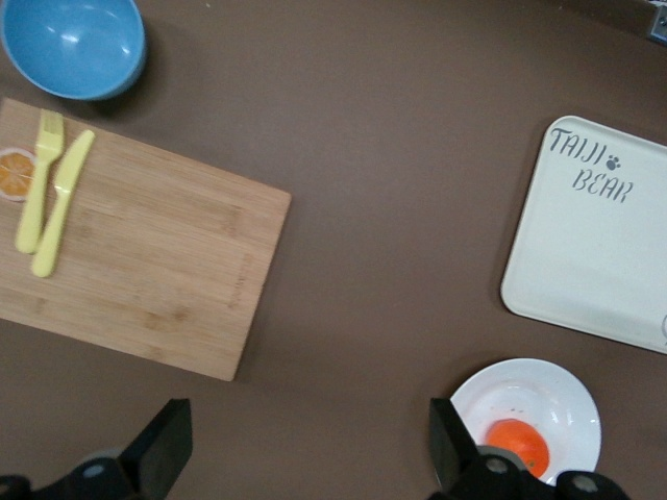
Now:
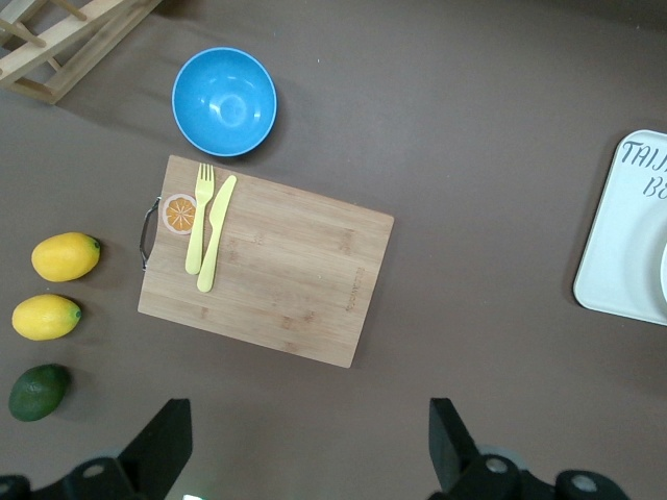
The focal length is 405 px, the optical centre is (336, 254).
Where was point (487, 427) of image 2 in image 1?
[401, 459]
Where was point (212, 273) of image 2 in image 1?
[53, 253]
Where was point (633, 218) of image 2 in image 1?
[562, 213]
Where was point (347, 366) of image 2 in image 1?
[229, 378]
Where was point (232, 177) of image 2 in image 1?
[89, 133]
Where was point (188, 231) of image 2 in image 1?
[23, 197]
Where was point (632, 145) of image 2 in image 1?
[560, 132]
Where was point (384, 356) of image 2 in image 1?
[276, 368]
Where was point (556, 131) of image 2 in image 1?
[479, 110]
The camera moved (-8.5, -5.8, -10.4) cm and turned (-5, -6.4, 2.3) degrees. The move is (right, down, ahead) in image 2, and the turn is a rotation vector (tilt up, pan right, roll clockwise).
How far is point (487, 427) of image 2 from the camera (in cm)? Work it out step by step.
Match in image 1: (401, 459)
Lens distortion: small
Corrected for the turn = (401, 459) rotated by (5, 6.4, -2.3) degrees = (452, 417)
Parallax in x = 452 - 487 = -35 px
Pixels from centre = 452 - 336 = 116 px
Depth = (focal length * move right - pixels from centre * move ahead) / parallax = (405 * (-8.5) - 116 * (-10.4)) / (-35) = (-3442.5 - (-1206.4)) / (-35) = -2236.1 / (-35) = 63.9 cm
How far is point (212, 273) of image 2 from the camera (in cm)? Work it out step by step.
Match in image 1: (53, 253)
Lens distortion: small
Corrected for the turn = (53, 253) rotated by (5, 6.4, -2.3) degrees = (115, 229)
Parallax in x = 115 - 212 = -97 px
Pixels from centre = 115 - 336 = -221 px
Depth = (focal length * move right - pixels from centre * move ahead) / parallax = (405 * (-8.5) - (-221) * (-10.4)) / (-97) = (-3442.5 - 2298.4) / (-97) = -5740.9 / (-97) = 59.2 cm
